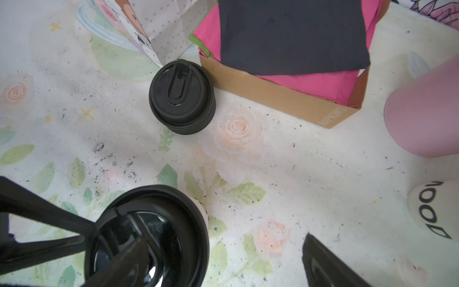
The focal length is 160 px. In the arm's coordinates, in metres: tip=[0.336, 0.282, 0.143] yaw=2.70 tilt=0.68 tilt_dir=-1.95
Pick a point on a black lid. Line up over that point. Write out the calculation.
Black lid: pixel (153, 212)
Going straight down, the gripper lands at: (231, 210)
Error right in the picture ≈ -0.053 m
Error up in the picture ≈ 0.012 m
Picture right, in the arm's axes = (cos(yaw), sin(yaw)) = (cos(2.70), sin(2.70)) = (-0.904, 0.427)
Picture up, in the arm's axes = (-sin(yaw), cos(yaw)) = (-0.427, -0.904)
Move = error right × picture right + error up × picture up = -0.053 × (-0.904, 0.427) + 0.012 × (-0.427, -0.904) = (0.043, -0.033) m
New position = tip + move = (0.336, 0.282) + (0.043, -0.033) = (0.379, 0.249) m
Distance to move = √(0.043² + (-0.033)²) = 0.054 m
Lined up to begin with (within 0.02 m)? 0.054 ≥ 0.02, so no
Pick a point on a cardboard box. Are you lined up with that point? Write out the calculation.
Cardboard box: pixel (316, 110)
Going straight down, the gripper lands at: (231, 210)
Error right in the picture ≈ 0.112 m
Error up in the picture ≈ 0.121 m
Picture right, in the arm's axes = (cos(yaw), sin(yaw)) = (cos(2.70), sin(2.70)) = (-0.904, 0.427)
Picture up, in the arm's axes = (-sin(yaw), cos(yaw)) = (-0.427, -0.904)
Move = error right × picture right + error up × picture up = 0.112 × (-0.904, 0.427) + 0.121 × (-0.427, -0.904) = (-0.153, -0.062) m
New position = tip + move = (0.336, 0.282) + (-0.153, -0.062) = (0.183, 0.220) m
Distance to move = √((-0.153)² + (-0.062)²) = 0.165 m
Lined up (within 0.02 m)? 0.165 ≥ 0.02, so no
